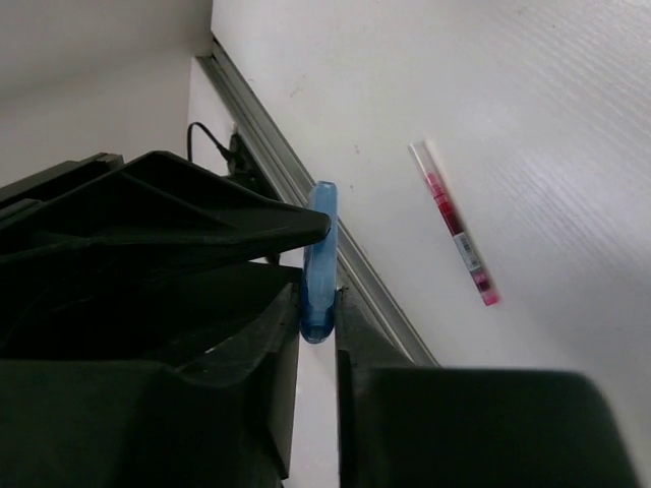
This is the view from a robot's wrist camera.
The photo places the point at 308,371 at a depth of 609 millimetres.
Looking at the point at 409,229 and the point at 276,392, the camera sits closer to the point at 276,392.
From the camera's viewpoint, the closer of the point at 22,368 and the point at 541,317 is the point at 22,368.
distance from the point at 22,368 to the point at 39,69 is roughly 747 millimetres
